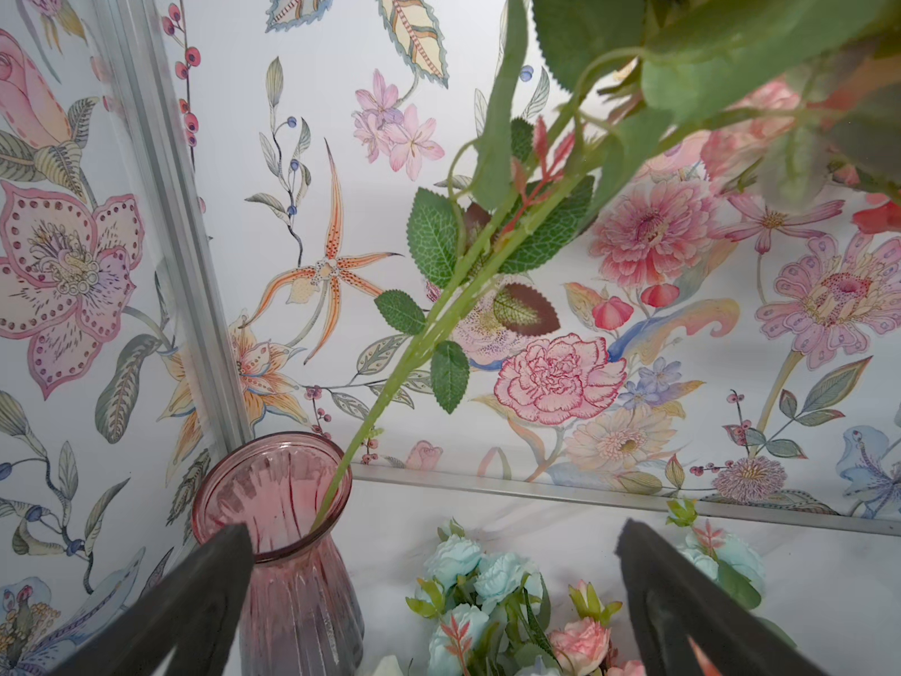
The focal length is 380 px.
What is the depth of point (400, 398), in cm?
51.7
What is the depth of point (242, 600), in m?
0.09
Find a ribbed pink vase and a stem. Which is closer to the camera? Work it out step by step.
Ribbed pink vase: pixel (300, 629), depth ≈ 28.6 cm
Stem: pixel (134, 312), depth ≈ 38.6 cm
Depths: 28.6 < 38.6
Answer: ribbed pink vase
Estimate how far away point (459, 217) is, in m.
0.15
